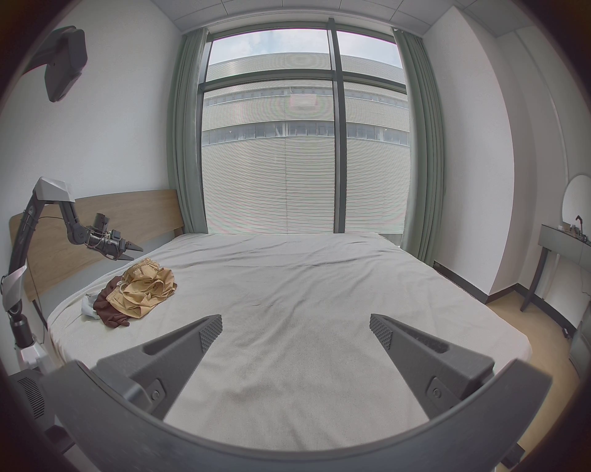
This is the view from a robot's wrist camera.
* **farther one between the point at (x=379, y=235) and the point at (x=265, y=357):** the point at (x=379, y=235)
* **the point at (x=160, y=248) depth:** 104cm
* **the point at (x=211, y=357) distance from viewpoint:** 32cm
